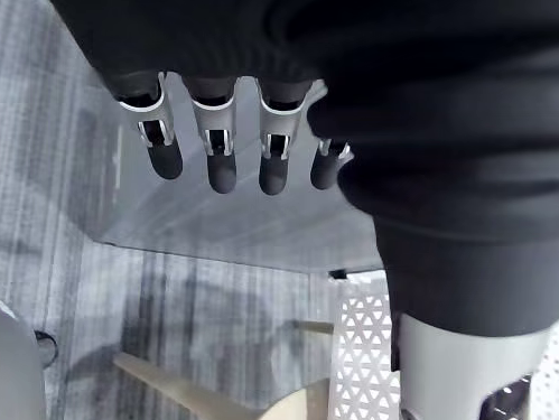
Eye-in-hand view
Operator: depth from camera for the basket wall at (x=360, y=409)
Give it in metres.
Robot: Approx. 0.244 meters.
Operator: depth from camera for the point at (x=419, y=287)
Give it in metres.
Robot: Approx. 0.059 meters.
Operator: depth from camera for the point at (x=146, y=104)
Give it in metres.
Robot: Approx. 0.134 meters.
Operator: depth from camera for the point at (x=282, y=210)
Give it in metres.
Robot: Approx. 0.405 meters.
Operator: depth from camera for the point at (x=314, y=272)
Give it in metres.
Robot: Approx. 0.794 meters.
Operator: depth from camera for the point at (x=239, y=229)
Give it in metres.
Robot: Approx. 0.482 meters.
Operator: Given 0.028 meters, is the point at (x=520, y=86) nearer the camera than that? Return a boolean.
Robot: False
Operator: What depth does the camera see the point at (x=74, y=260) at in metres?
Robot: Approx. 0.543 meters.
